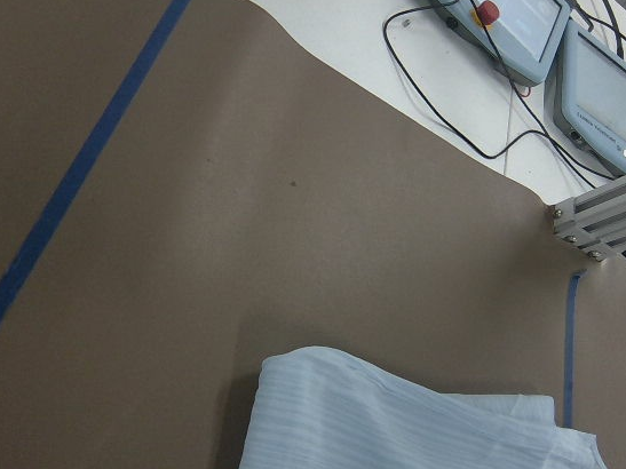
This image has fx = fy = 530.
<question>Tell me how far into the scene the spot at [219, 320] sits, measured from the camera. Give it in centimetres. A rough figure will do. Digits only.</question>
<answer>31</answer>
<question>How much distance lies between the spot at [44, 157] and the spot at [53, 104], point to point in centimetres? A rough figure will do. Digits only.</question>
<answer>3</answer>
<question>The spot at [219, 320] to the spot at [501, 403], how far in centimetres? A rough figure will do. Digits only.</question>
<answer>22</answer>
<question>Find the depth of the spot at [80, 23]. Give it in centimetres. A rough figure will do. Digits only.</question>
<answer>33</answer>
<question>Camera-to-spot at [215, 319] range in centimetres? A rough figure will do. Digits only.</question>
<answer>31</answer>
